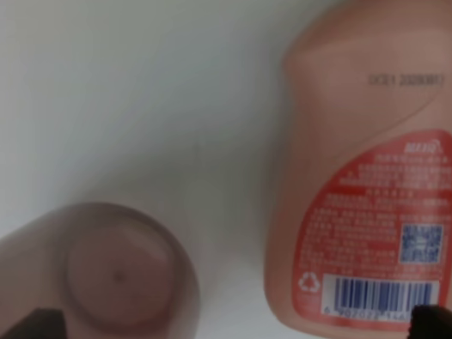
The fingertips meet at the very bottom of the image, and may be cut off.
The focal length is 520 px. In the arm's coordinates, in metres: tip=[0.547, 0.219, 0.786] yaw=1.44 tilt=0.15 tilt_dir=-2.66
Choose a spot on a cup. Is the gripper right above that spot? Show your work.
Cup: at (106, 280)
Going straight down, the gripper lands at: (246, 244)
Gap right in the picture ≈ -0.049 m
Gap up in the picture ≈ -0.016 m
Picture right, in the arm's axes = (cos(yaw), sin(yaw)) = (cos(1.44), sin(1.44)) = (0.130, 0.991)
Picture up, in the arm's axes = (-sin(yaw), cos(yaw)) = (-0.991, 0.130)
Move = gap right * picture right + gap up * picture up = -0.049 * (0.130, 0.991) + (-0.016) * (-0.991, 0.130) = (0.009, -0.051) m
Goal = tip + move = (0.547, 0.219) + (0.009, -0.051) = (0.556, 0.168) m
Distance to move = sqrt(0.009^2 + (-0.051)^2) = 0.052 m
Lined up (within 0.02 m)? 0.052 >= 0.02, so no
